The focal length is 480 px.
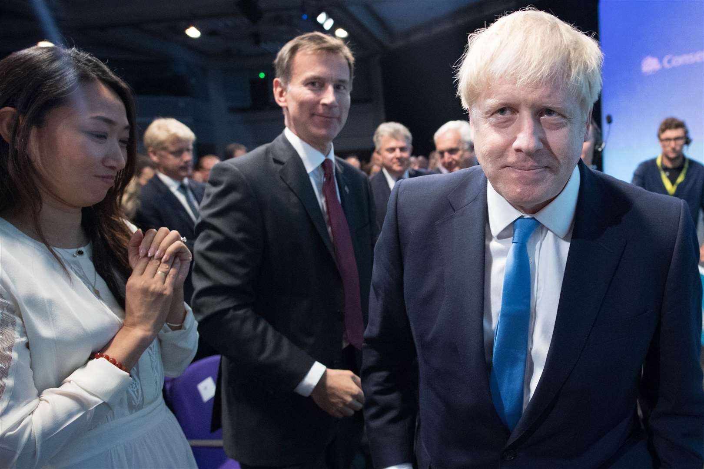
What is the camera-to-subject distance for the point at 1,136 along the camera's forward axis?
103 cm

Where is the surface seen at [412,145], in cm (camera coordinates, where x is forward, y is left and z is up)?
(498, -62, 92)

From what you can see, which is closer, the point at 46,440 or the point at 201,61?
the point at 46,440

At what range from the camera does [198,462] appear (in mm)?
2016

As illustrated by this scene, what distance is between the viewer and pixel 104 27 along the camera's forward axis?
7305 mm

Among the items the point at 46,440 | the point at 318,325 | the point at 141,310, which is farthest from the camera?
the point at 318,325

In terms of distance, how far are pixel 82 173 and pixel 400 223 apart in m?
0.72

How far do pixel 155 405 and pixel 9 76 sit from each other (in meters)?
0.83

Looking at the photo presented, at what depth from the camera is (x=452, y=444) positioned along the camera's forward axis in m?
0.99

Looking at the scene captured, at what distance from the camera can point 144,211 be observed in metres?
3.33

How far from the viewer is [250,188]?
1.53 m

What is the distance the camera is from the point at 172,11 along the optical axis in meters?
7.63

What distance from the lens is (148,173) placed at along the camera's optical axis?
446cm

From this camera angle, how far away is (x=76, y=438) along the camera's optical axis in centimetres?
103

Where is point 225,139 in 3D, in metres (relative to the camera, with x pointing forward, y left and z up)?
(10.29, 2.70, 2.03)

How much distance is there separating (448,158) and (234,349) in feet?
8.59

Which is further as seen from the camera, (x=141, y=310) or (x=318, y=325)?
(x=318, y=325)

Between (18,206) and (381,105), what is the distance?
6.19 metres

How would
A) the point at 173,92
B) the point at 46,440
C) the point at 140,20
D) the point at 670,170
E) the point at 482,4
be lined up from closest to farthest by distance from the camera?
the point at 46,440 < the point at 482,4 < the point at 670,170 < the point at 140,20 < the point at 173,92

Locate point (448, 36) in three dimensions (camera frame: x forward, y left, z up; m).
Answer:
(2.34, -0.47, 0.96)

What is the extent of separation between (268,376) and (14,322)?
742 mm

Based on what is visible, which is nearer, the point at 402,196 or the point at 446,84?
the point at 402,196

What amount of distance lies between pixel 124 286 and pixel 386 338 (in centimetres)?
67
